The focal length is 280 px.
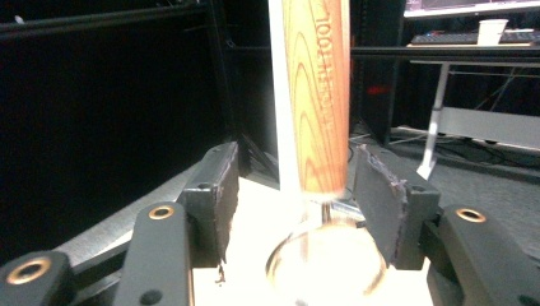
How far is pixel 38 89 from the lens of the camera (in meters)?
0.909

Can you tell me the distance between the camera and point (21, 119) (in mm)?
896

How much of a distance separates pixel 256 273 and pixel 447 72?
4.478 ft

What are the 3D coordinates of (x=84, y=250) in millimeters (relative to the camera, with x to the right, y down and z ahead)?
(-775, 411, 1152)

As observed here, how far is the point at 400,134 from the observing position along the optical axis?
193.2 cm

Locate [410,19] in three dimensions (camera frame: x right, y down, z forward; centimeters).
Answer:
(65.2, -61.4, 127.0)

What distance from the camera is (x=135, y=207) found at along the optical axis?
1.295 m

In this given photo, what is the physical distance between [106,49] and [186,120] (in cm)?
47.9

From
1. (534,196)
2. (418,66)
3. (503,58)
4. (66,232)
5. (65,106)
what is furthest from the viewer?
(418,66)

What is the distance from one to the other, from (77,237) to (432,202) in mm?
1499

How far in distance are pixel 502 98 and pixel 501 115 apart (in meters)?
0.279

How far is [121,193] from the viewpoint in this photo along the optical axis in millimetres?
1247

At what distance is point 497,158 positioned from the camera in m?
1.599

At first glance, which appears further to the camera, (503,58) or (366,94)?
(366,94)

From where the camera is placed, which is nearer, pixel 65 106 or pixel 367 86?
pixel 65 106

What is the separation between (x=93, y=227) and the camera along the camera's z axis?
4.158 ft

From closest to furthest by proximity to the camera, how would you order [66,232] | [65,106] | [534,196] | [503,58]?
[503,58]
[65,106]
[66,232]
[534,196]

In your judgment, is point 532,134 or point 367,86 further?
point 367,86

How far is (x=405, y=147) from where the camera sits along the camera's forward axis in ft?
5.948

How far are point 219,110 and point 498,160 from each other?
163.2 centimetres

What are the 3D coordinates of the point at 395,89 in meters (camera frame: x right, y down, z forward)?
(0.669, -0.333, 1.465)

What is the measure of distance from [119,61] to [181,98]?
1.085 ft

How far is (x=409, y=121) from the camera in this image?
1975mm
